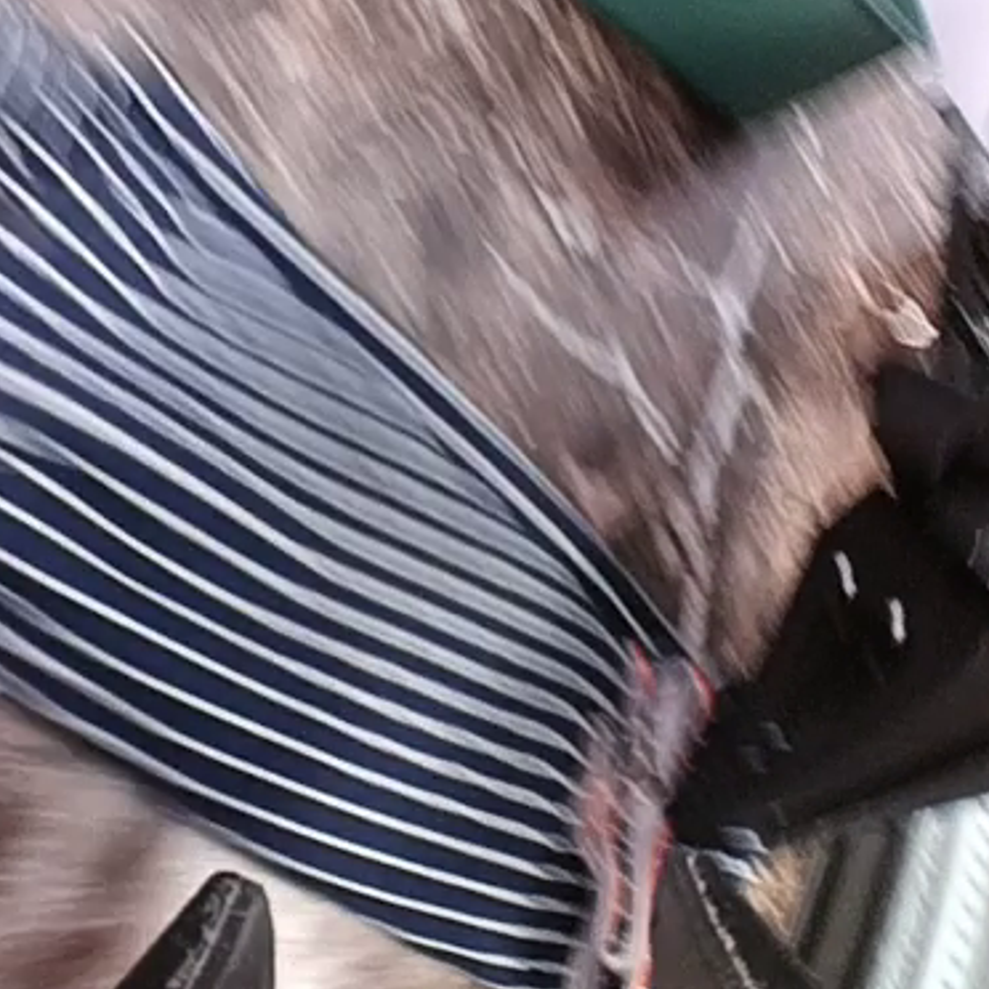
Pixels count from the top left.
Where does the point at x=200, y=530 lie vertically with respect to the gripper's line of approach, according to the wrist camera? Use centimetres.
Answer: 0.4cm up.
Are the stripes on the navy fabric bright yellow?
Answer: No, they're white or pale grey.
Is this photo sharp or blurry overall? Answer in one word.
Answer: Blurry
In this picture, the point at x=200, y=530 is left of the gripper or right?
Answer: Left.
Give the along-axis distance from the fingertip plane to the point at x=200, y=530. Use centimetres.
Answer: Approximately 7.7cm.
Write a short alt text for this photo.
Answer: A blurry, tilted close-up of striped cloth beside black gripper parts, over a brownish surface.
